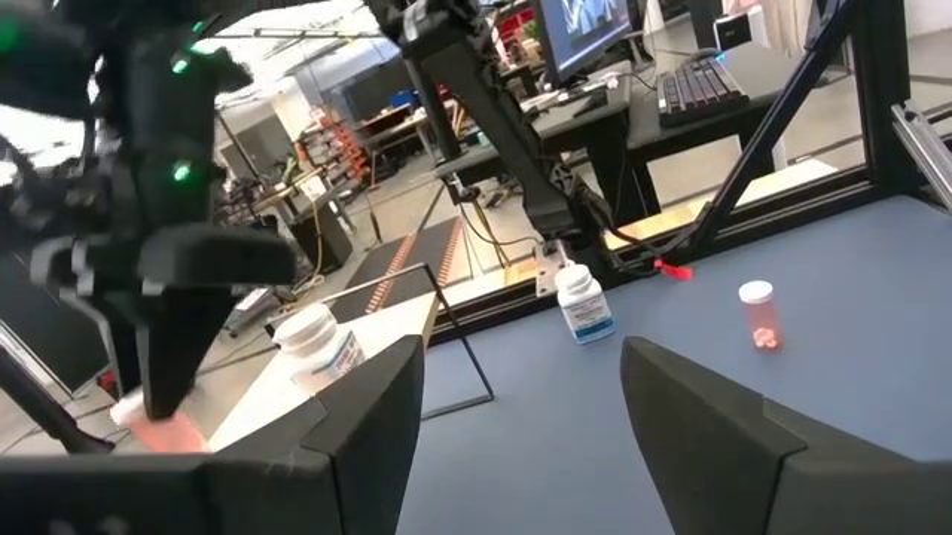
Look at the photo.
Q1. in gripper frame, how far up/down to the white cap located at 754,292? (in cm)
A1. 10.6 centimetres down

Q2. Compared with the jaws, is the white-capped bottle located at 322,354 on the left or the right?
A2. Left

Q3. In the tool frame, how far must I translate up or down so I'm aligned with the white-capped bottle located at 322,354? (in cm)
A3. 10.7 centimetres down

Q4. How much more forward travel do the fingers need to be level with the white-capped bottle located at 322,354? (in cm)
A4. 18.9 centimetres

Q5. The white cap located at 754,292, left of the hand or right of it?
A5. Right

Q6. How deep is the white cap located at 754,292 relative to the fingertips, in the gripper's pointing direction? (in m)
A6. 0.298 metres

